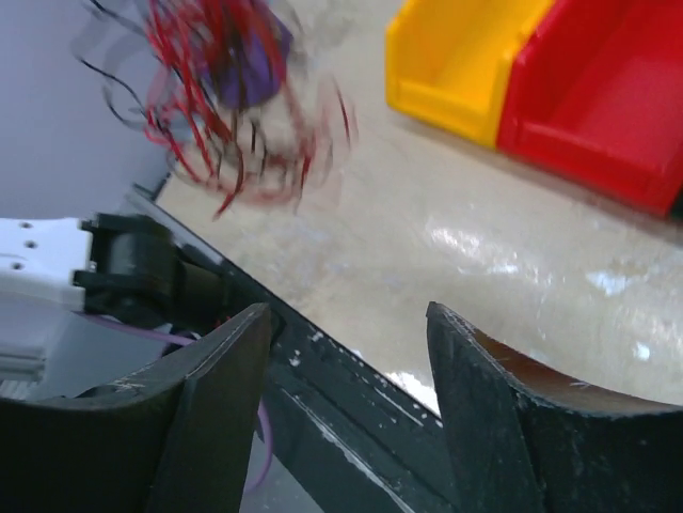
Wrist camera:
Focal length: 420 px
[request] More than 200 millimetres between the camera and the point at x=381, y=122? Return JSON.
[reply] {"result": true}
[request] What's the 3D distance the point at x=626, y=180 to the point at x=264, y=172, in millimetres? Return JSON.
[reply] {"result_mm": 365}
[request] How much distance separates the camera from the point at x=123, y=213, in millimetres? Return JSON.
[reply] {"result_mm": 623}
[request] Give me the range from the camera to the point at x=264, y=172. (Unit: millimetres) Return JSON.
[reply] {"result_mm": 493}
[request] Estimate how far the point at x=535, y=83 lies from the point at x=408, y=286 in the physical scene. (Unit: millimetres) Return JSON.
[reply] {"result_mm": 177}
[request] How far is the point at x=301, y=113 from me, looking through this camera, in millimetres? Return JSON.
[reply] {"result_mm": 492}
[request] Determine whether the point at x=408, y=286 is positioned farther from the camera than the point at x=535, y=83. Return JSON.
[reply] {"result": true}
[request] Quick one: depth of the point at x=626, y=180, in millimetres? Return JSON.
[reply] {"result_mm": 255}
